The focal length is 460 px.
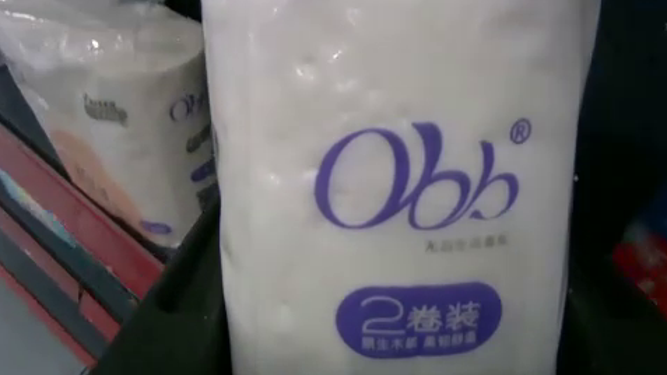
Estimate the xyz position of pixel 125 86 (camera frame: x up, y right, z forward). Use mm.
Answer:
(54, -111, 248)

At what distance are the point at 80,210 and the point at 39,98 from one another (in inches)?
4.50

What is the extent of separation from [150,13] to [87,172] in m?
0.135

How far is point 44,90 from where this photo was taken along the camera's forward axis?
291 millimetres

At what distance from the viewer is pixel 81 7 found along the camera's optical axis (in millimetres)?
277

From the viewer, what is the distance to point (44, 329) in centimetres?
123.5

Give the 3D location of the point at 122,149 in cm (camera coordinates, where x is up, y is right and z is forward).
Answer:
(2.3, -12.8, 28.3)

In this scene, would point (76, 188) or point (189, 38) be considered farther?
point (76, 188)

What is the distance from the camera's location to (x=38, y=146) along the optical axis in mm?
433

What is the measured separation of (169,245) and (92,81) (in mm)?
141

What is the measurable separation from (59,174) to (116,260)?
0.100m

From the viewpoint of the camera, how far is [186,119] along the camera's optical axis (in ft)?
0.910

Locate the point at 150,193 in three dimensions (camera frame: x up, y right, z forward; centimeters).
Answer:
(-0.4, -12.2, 31.0)

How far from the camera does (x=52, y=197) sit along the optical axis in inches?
16.28

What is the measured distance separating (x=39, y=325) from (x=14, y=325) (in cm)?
6.8

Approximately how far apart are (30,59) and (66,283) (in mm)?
646

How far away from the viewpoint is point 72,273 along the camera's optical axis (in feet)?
2.626

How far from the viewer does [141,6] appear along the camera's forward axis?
289mm

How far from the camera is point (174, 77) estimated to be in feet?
0.835

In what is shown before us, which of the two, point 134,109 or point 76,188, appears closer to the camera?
point 134,109
